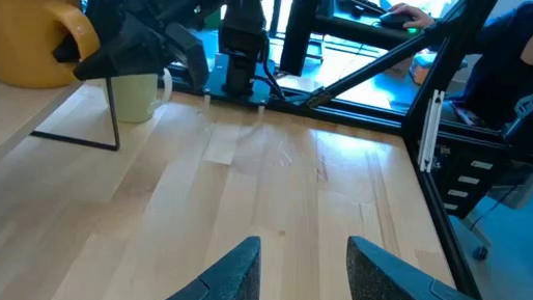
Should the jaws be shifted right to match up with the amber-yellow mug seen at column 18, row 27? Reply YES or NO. NO
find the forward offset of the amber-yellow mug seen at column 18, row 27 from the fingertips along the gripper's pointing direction Something like 23.4 centimetres.
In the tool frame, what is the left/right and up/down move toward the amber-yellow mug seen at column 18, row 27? The gripper should go 23.9 centimetres left and 9.1 centimetres up.
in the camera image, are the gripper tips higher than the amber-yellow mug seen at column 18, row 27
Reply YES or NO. NO.
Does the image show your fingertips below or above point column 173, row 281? The fingertips appear above point column 173, row 281 in the image.
